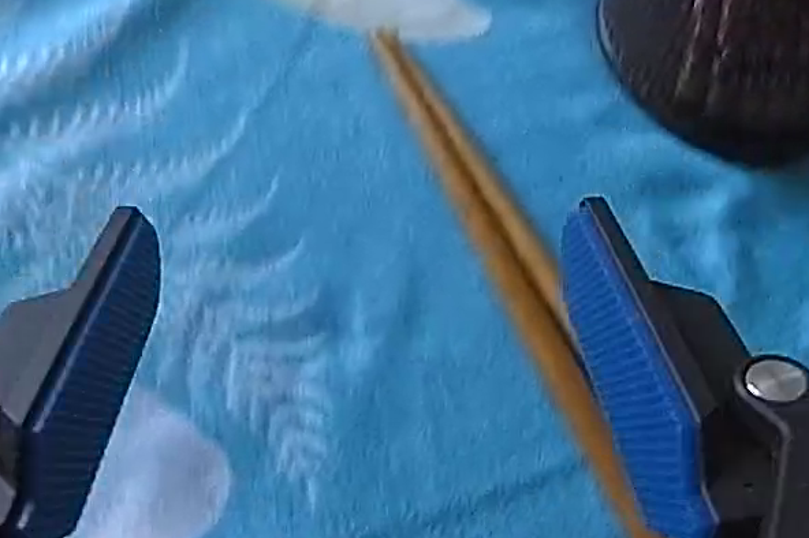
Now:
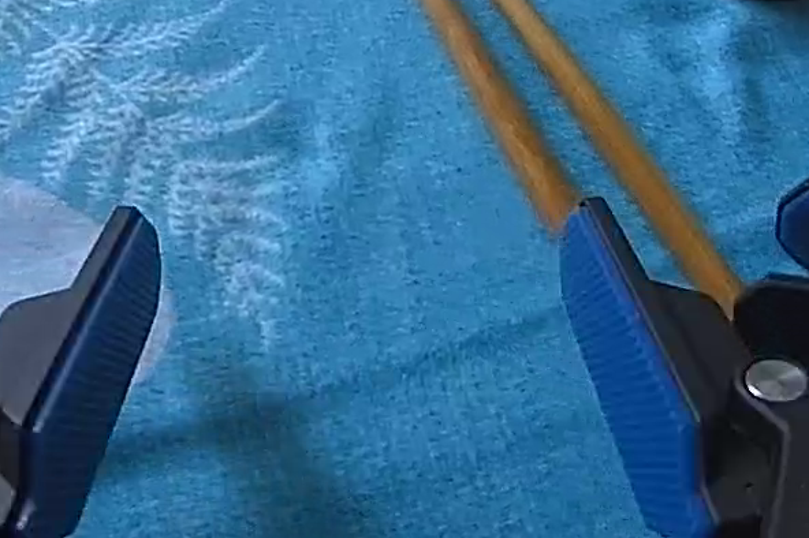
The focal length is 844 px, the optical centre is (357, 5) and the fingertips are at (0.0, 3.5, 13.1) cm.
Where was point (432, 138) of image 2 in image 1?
[455, 319]
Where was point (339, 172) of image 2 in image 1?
[373, 353]
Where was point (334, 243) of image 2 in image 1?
[369, 416]
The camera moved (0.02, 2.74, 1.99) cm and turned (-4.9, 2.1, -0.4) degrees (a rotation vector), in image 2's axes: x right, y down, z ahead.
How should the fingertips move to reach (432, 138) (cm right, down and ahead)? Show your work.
Match in image 1: (455, 319)
Lens distortion: too large to triangulate
Depth: about 15.5 cm
Right of the camera = (x - centre x) * depth / focal length = (432 - 357) * 15.5 / 844 = 1.4 cm
Down from the camera = (y - centre y) * depth / focal length = (138 - 5) * 15.5 / 844 = 2.4 cm
From the fingertips = (right, down, depth) - fingertips = (1.4, 2.4, 15.5) - (0.0, 3.5, 13.1) = (1.4, -1.1, 2.4) cm
Would closing now pinch that exact spot? no
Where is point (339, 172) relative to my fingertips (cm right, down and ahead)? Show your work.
Match in image 1: (373, 353)
Lens distortion: too large to triangulate
Depth: about 14.8 cm
Right of the camera = (x - centre x) * depth / focal length = (339 - 357) * 14.8 / 844 = -0.3 cm
Down from the camera = (y - centre y) * depth / focal length = (172 - 5) * 14.8 / 844 = 2.9 cm
From the fingertips = (right, down, depth) - fingertips = (-0.3, 2.9, 14.8) - (0.0, 3.5, 13.1) = (-0.3, -0.6, 1.7) cm
Would closing now pinch that exact spot? no
